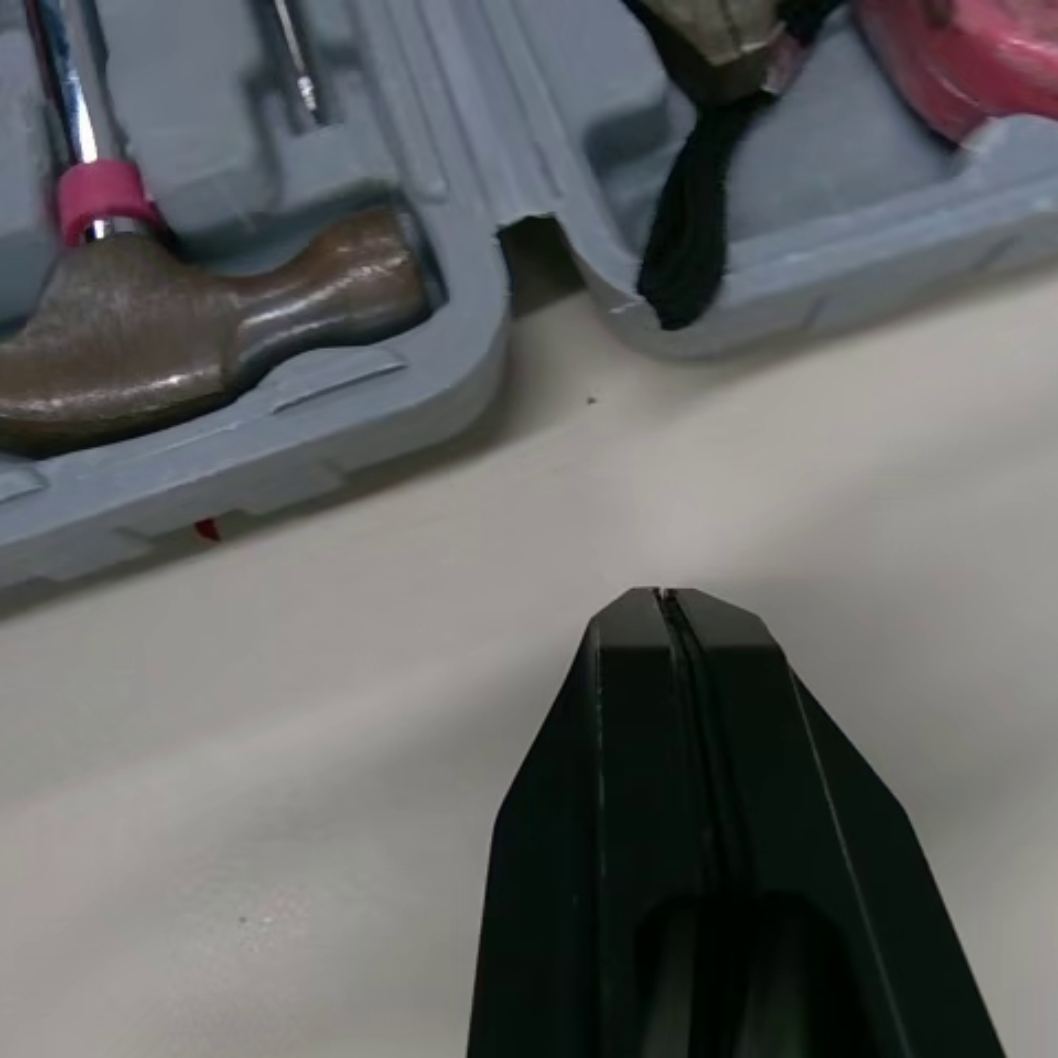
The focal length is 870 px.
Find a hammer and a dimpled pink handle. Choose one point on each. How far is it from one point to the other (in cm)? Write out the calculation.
Hammer: at (137, 342), depth ≈ 10.5 cm
Dimpled pink handle: at (93, 188), depth ≈ 11.0 cm
Offset across the image ≈ 2.3 cm
Depth offset = 11.0 - 10.5 = 0.5 cm
Total distance = √(offset across the image² + depth offset²) = √(2.3² + 0.5²) = 2.4 cm
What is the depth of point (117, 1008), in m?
0.106
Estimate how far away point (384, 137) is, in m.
0.118
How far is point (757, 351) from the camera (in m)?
0.122
